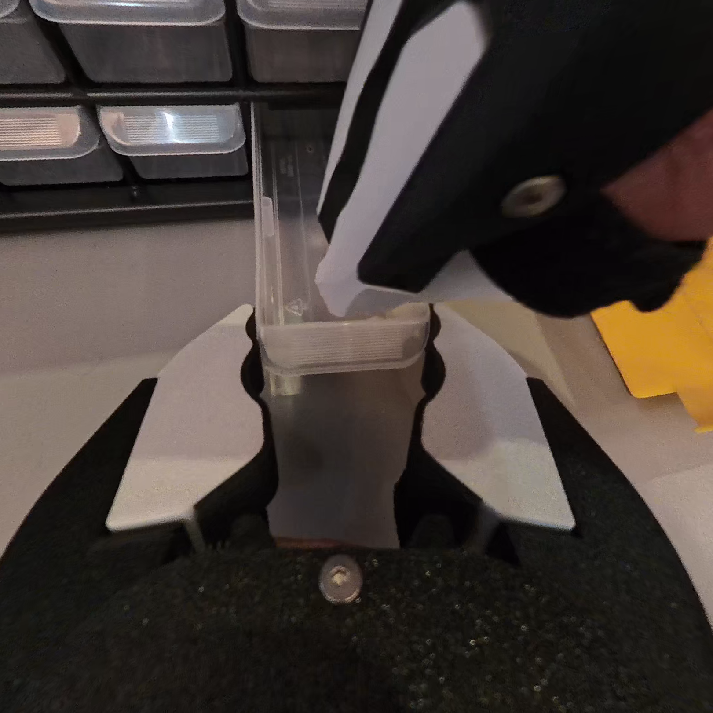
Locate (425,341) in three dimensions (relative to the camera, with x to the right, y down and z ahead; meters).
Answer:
(0.023, -0.006, 0.117)

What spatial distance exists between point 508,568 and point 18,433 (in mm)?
183

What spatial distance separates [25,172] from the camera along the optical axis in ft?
0.489

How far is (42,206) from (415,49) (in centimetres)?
19.1

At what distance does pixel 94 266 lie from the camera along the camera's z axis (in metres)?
0.171

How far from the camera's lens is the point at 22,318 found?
0.158m

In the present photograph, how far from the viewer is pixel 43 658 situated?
4.7 centimetres

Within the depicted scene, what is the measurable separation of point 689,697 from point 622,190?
62 mm

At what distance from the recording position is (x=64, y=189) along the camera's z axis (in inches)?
6.34

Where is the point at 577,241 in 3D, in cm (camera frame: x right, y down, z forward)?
(3.2, -1.7, 5.1)

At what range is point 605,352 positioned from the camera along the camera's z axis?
0.629 feet

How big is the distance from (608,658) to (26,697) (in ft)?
0.220

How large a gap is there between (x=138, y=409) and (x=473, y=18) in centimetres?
9.1

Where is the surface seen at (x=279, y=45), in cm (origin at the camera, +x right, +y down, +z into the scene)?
(-2.9, -11.7, 12.3)

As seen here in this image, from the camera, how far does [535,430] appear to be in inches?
3.08

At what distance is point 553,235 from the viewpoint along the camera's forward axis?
0.052 meters

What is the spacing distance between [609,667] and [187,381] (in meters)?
0.089

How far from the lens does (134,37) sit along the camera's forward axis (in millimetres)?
112
